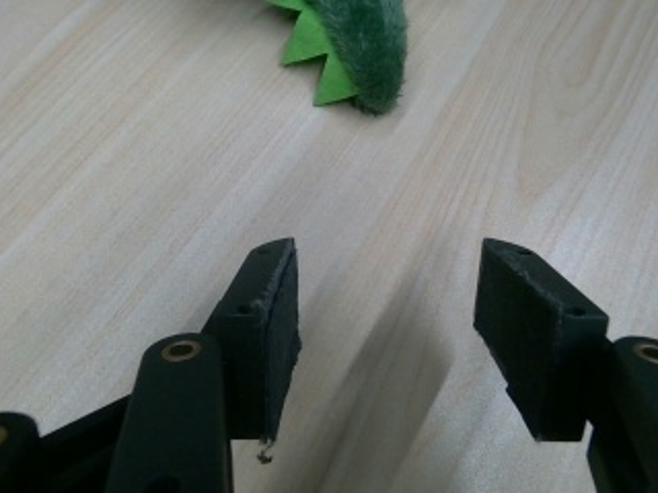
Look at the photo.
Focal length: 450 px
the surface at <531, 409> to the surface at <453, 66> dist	122 millimetres
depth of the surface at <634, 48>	163 millimetres
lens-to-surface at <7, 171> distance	132 millimetres
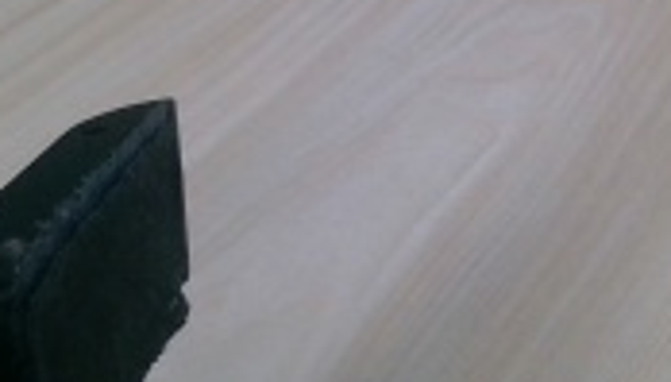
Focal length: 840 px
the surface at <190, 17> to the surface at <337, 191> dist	79 millimetres
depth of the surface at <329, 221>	235 millimetres
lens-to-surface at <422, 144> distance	245 millimetres
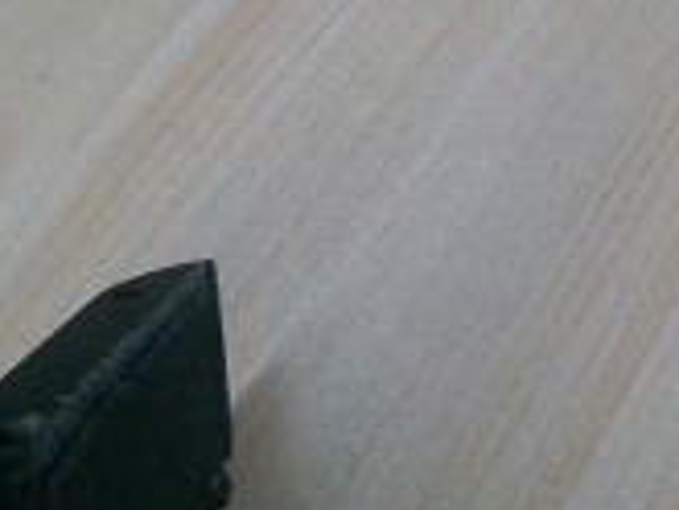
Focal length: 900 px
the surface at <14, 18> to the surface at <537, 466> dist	102 millimetres
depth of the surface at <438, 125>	124 millimetres
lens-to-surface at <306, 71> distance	132 millimetres
